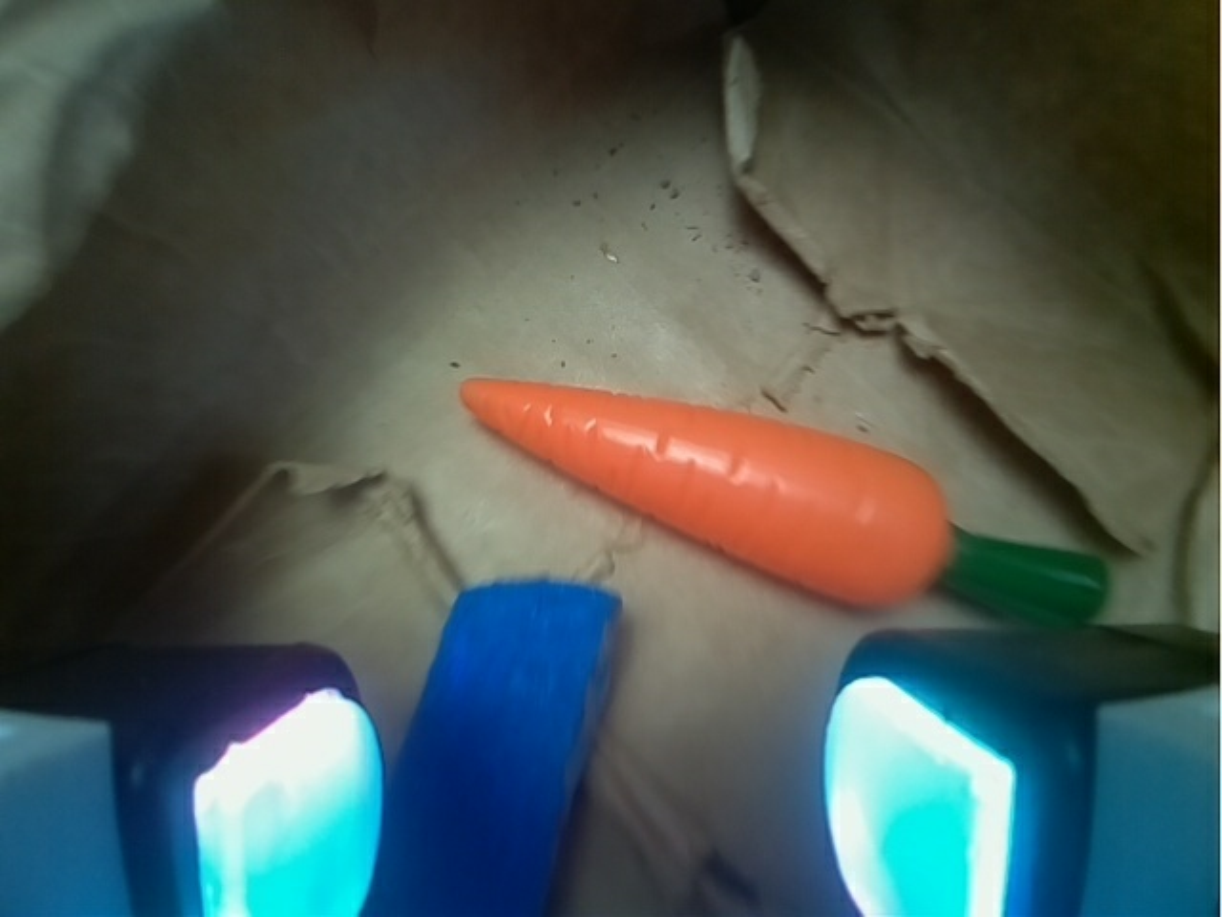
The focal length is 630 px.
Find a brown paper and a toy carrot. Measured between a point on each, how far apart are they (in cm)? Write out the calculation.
Brown paper: pixel (631, 251), depth ≈ 14.2 cm
Toy carrot: pixel (736, 490), depth ≈ 11.4 cm
Difference in the image plane ≈ 5.6 cm
Depth difference = 14.2 − 11.4 = 2.8 cm
Total distance = √(difference in the image plane² + depth difference²) = √(5.6² + 2.8²) = 6.3 cm
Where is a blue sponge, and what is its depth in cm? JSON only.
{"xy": [501, 734], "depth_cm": 9.5}
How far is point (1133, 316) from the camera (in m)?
0.136
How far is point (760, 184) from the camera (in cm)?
13.1
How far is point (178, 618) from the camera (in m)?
0.119
